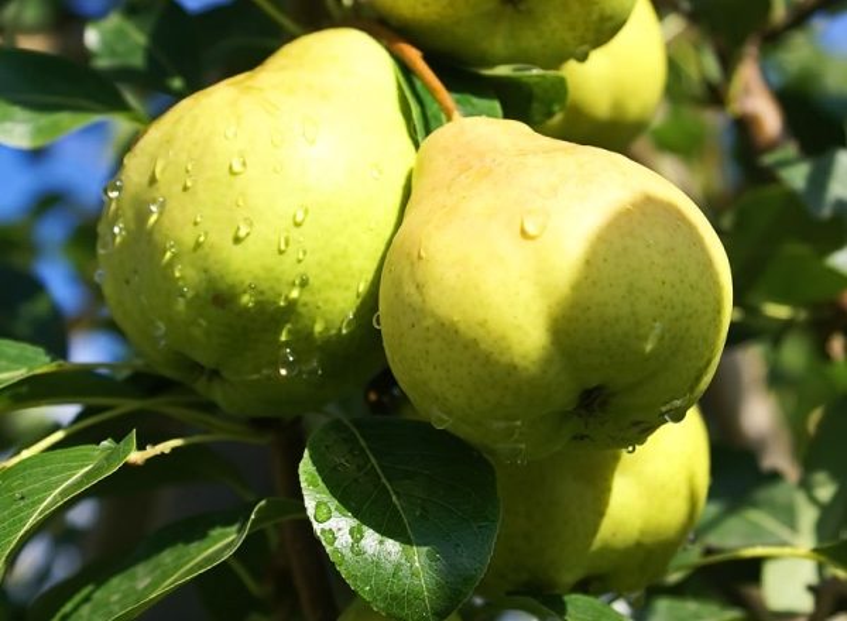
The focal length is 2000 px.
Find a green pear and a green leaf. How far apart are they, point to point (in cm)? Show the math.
Green pear: at (264, 226), depth: about 42.5 cm
Green leaf: at (527, 92), depth: about 48.5 cm
Gap across the image: about 6.9 cm
Depth gap = 48.5 - 42.5 = 6.0 cm
Total distance = sqrt(gap across the image^2 + depth gap^2) = sqrt(6.9^2 + 6.0^2) = 9.1 cm
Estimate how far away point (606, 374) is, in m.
0.406
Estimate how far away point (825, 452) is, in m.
0.594
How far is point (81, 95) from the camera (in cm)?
52.7
